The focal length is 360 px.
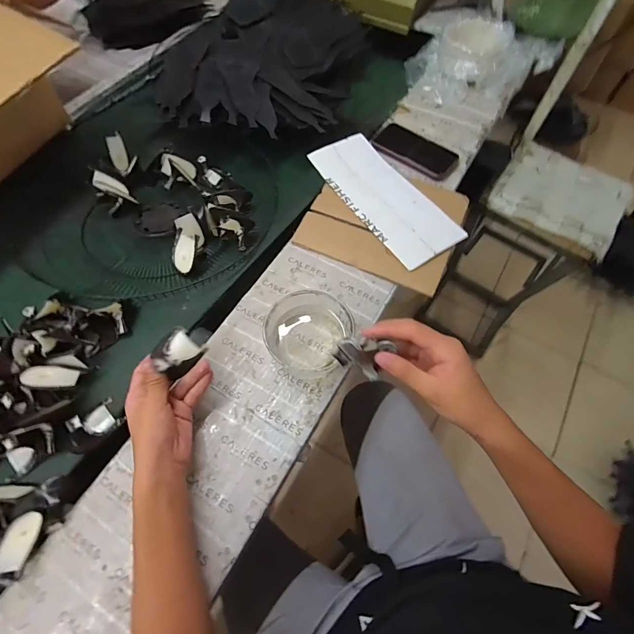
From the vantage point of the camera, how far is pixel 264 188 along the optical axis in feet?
2.22

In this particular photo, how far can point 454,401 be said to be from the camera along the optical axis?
34.7 centimetres

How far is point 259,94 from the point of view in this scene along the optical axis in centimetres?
71.5

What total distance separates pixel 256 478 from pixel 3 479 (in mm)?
322

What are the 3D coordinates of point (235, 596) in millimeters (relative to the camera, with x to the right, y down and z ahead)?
(-130, 444, 574)

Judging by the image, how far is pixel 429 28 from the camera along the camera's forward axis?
0.94m

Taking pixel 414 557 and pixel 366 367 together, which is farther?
pixel 414 557

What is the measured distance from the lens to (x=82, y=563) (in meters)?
0.40

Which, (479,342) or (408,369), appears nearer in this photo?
(408,369)

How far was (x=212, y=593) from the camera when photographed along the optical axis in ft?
1.28

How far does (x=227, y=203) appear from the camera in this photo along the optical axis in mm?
676

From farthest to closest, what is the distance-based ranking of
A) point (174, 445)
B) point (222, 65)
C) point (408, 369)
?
point (222, 65) → point (174, 445) → point (408, 369)

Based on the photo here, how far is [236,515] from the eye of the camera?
1.395ft

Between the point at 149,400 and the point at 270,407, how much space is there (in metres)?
0.15

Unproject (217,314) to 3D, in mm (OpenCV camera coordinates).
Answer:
(-163, -5, 587)

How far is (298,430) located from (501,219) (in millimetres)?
753

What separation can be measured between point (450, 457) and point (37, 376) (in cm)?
71.1

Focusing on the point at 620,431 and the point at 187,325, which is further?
the point at 620,431

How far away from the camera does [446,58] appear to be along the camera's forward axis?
755mm

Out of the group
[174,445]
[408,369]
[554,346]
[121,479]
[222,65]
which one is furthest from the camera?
[554,346]

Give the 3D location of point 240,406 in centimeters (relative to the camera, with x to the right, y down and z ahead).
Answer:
(-10.2, 12.0, 48.1)

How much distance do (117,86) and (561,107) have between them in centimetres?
179.4

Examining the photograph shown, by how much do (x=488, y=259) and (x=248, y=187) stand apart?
182.6 cm
